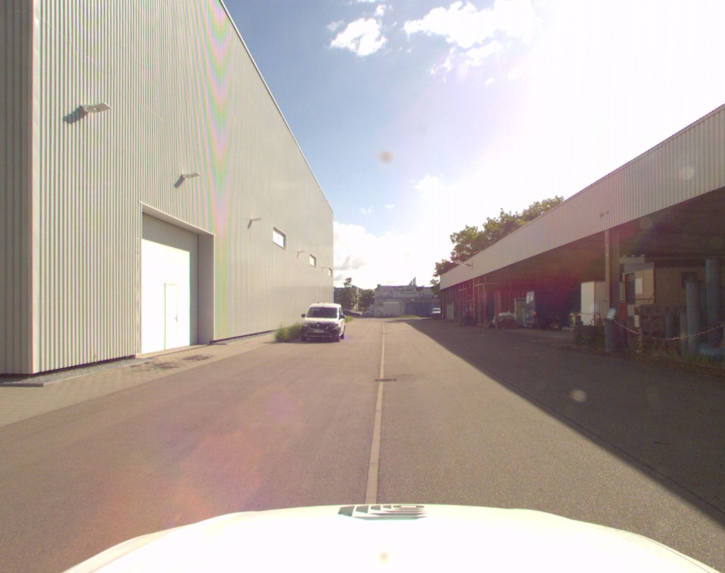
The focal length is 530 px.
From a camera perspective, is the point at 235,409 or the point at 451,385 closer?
the point at 235,409

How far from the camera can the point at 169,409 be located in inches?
312

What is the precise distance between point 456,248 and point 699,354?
222 feet

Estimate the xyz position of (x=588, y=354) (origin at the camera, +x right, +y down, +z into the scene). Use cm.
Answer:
(661, 197, 1514)

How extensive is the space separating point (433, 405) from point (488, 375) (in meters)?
3.64

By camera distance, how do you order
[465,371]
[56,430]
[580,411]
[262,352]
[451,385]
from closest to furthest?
[56,430], [580,411], [451,385], [465,371], [262,352]

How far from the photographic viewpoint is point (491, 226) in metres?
75.6

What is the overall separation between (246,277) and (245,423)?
20.1m

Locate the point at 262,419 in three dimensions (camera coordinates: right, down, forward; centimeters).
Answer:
(-140, 186, 739)

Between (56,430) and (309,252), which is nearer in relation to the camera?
(56,430)

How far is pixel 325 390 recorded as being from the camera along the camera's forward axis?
33.2 ft

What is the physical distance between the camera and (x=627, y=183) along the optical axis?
15816 mm

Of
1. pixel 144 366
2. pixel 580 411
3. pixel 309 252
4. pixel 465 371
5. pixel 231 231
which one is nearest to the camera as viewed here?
pixel 580 411

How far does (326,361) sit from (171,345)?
6.44m

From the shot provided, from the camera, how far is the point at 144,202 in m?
15.3

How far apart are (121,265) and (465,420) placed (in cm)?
1068

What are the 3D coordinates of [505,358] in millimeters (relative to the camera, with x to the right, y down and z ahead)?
(4080, 2041, 14803)

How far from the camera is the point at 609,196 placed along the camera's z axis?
1711 cm

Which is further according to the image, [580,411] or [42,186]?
[42,186]

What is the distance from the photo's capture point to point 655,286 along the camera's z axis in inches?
713

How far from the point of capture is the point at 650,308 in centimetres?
1585

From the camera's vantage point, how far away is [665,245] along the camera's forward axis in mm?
29643

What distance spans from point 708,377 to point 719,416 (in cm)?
390
